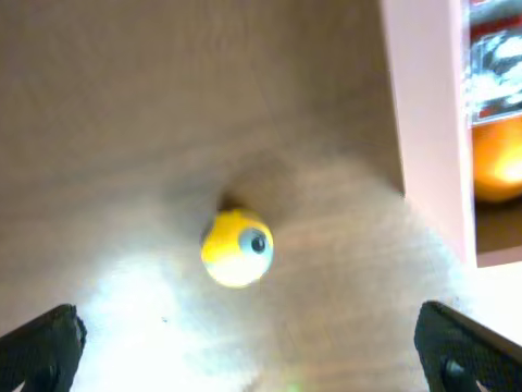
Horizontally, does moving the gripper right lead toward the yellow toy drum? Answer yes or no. no
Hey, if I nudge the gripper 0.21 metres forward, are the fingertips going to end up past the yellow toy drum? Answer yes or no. yes
